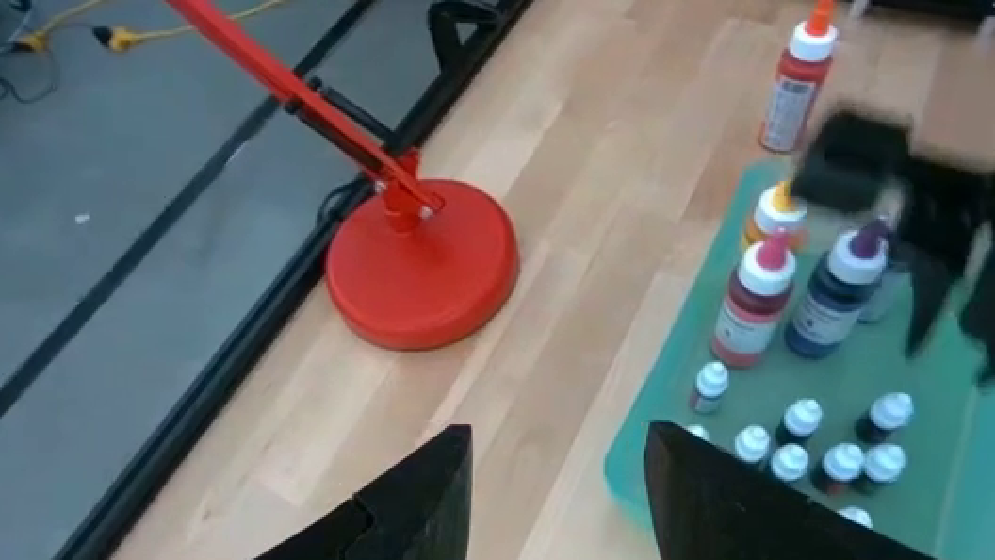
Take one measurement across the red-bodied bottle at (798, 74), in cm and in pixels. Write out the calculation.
Actual size ≈ 3.4 cm
Opposite edges: (779, 66), (822, 84)
Apparent size = sqrt((822 - 779)^2 + (84 - 66)^2) = 47 px
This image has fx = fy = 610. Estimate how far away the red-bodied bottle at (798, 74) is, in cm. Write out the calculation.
Depth = focal length * actual size / apparent size = 610 * 3.4 / 47 = 44.1 cm
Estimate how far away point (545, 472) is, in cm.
39.0
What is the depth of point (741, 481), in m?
0.080
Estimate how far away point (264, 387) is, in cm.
44.8
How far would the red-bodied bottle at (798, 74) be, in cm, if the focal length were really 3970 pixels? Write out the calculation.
Depth = focal length * actual size / apparent size = 3970 * 3.4 / 47 = 287.2 cm
